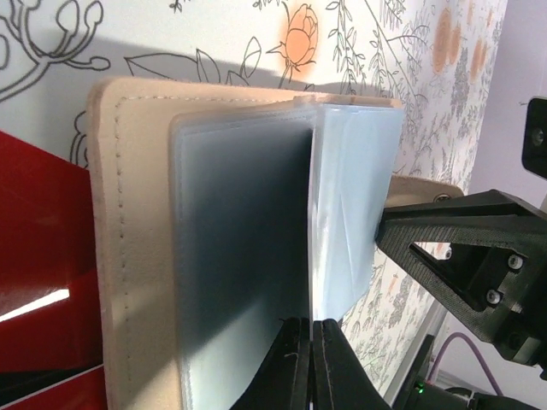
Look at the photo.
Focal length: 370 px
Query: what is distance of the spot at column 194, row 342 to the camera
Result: 9.7 centimetres
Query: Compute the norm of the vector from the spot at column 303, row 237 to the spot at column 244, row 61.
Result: 6.4 centimetres
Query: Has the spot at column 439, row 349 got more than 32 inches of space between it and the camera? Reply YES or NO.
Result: NO
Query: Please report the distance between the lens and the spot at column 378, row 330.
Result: 27.2 centimetres
